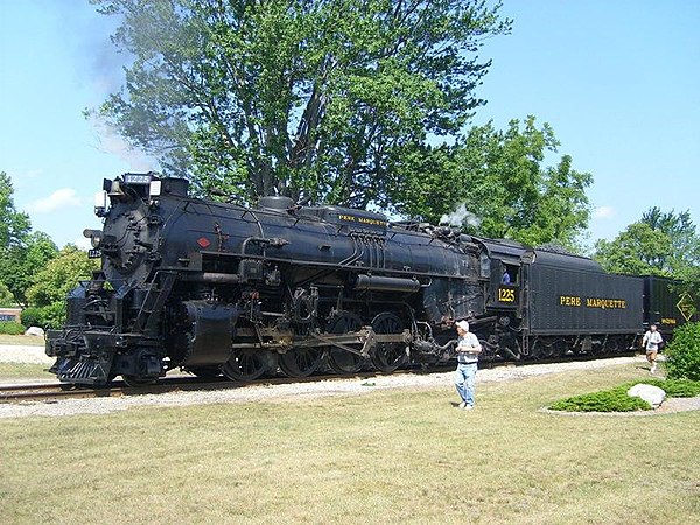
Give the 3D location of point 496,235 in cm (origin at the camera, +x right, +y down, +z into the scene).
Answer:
(848, -159, 4319)

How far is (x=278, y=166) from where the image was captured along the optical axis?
95.2ft

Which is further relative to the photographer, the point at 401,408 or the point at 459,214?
the point at 459,214

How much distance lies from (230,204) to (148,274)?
293cm

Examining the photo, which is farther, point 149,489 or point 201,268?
point 201,268

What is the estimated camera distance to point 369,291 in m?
19.1

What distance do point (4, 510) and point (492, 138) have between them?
31.2 metres

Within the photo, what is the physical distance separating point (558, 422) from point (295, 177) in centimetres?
1927

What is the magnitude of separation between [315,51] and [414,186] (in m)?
7.09

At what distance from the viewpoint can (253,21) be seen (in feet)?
91.4

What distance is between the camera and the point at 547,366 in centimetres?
2334

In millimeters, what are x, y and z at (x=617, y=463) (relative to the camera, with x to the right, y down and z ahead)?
(3085, 2319, 8594)

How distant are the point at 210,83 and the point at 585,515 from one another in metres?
24.8

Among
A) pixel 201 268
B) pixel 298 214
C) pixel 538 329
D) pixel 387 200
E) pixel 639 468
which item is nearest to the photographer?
pixel 639 468

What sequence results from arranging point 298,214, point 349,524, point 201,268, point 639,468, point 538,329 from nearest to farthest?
point 349,524 < point 639,468 < point 201,268 < point 298,214 < point 538,329

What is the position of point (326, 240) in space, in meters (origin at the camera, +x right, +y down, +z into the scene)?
(-0.58, -0.52, 17.95)

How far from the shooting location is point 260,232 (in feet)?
54.4

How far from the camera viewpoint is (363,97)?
2744 centimetres

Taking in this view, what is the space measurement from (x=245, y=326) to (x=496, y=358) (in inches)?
489

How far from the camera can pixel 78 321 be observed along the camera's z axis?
15328 millimetres

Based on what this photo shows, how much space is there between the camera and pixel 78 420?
10.9 meters

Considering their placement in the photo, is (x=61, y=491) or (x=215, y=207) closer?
(x=61, y=491)

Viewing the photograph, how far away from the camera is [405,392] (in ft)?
50.2
